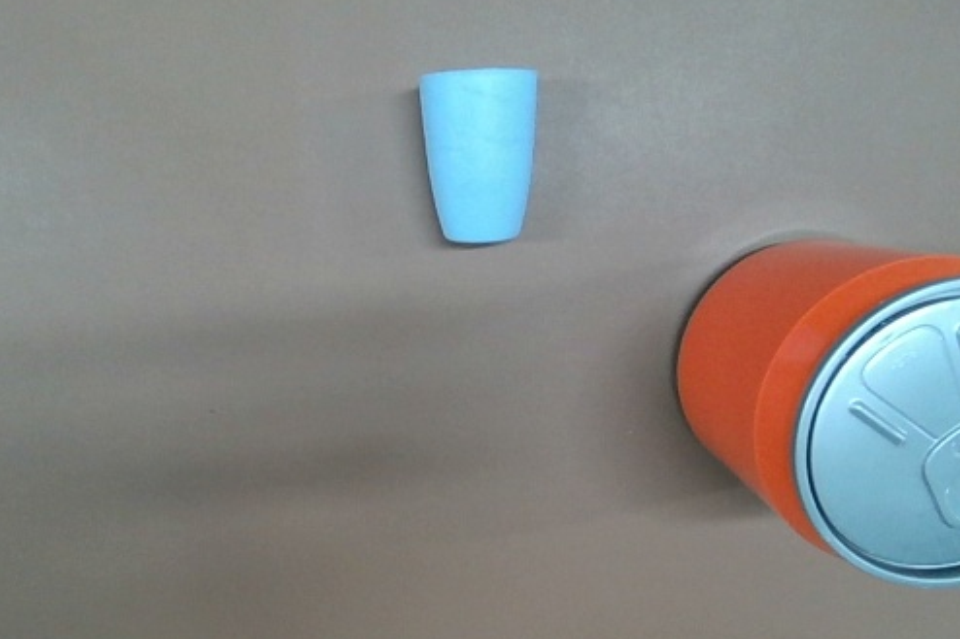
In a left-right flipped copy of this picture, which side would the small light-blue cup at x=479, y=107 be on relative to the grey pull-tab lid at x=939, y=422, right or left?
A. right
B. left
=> A
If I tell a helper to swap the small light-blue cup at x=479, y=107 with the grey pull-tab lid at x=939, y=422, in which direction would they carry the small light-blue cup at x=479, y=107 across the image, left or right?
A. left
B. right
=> B
